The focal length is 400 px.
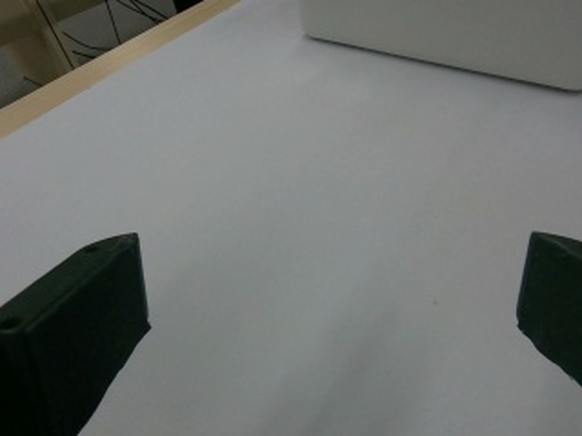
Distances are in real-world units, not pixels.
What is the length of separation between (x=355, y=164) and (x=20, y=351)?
23.5 cm

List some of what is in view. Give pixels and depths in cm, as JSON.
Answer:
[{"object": "white rectangular plastic bin", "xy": [481, 37], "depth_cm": 30.2}]

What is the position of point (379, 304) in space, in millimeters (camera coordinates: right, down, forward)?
(45, 44, 198)

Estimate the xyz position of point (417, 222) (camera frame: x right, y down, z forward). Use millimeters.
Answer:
(75, 3, 231)

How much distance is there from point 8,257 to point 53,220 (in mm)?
33

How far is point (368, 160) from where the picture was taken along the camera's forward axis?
0.272 metres

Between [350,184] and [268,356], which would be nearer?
[268,356]

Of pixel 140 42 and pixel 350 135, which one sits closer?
pixel 350 135

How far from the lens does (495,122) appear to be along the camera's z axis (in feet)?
0.943

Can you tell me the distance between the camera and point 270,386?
0.579ft

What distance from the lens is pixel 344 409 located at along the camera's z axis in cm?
16.7

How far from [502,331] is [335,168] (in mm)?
142

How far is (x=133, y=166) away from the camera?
0.952 ft

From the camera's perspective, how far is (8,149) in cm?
31.6

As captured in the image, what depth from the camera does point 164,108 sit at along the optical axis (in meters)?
0.342

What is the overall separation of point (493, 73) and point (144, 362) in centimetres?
32.8

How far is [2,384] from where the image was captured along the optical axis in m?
0.060
